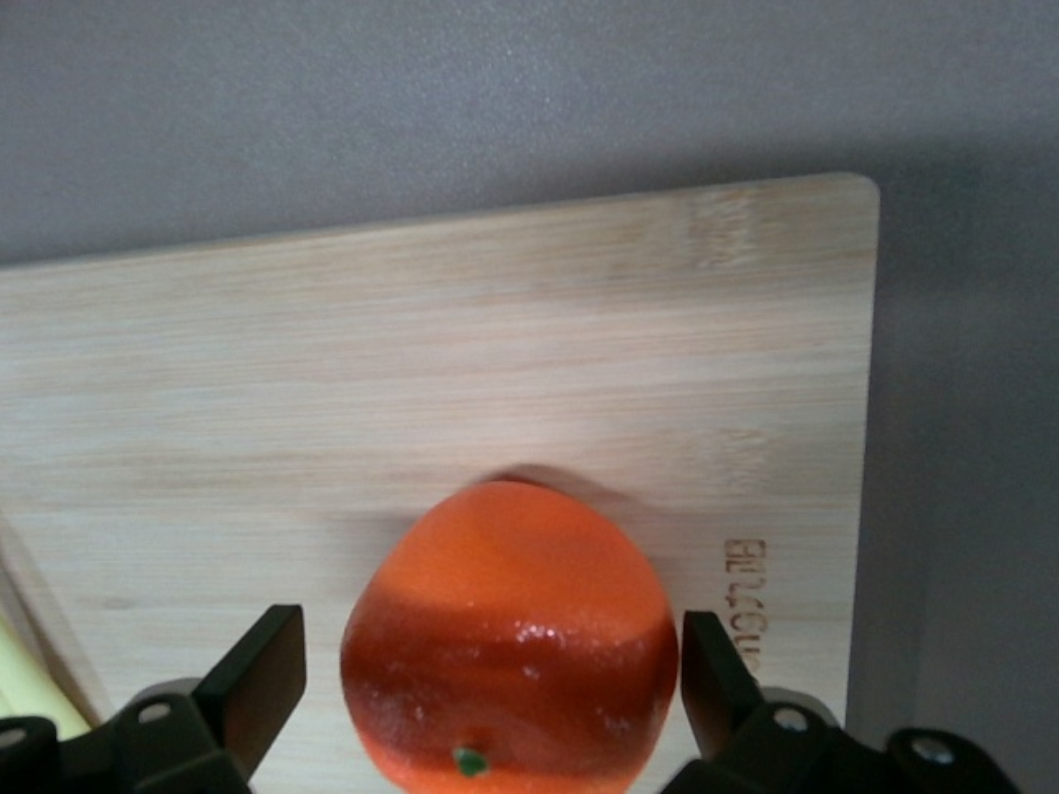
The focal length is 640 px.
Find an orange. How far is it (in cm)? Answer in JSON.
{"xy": [510, 657], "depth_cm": 12.0}
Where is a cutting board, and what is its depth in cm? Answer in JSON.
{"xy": [416, 366], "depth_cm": 16.0}
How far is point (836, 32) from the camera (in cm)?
13.2
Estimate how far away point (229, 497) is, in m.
0.184
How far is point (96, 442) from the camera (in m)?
0.185
